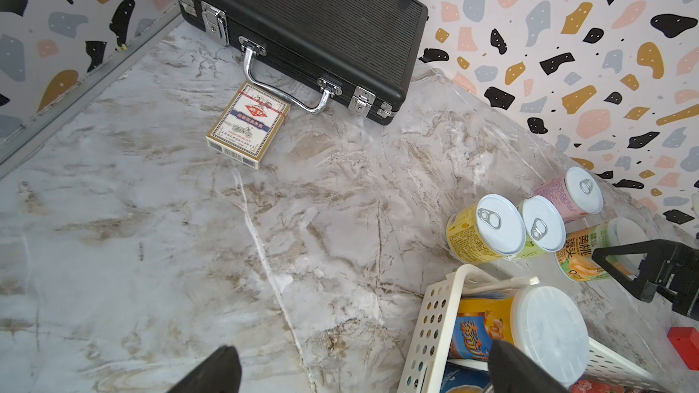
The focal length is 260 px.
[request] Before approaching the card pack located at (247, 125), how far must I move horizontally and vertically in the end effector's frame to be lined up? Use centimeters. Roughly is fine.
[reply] Left: 13 cm / up: 3 cm
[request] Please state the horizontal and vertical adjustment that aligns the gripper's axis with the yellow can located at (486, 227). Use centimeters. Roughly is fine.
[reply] Right: 15 cm / down: 7 cm
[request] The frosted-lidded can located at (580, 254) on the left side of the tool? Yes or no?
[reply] No
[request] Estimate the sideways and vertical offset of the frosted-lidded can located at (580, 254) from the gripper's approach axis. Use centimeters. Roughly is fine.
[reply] Right: 32 cm / down: 14 cm
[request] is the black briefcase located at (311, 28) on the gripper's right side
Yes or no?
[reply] No
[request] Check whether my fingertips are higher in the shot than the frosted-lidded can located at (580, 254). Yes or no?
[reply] No
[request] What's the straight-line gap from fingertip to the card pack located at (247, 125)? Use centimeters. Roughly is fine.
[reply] 28 cm
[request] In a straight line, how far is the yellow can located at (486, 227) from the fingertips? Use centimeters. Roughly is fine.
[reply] 26 cm
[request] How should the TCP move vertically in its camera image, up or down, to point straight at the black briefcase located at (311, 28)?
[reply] Up
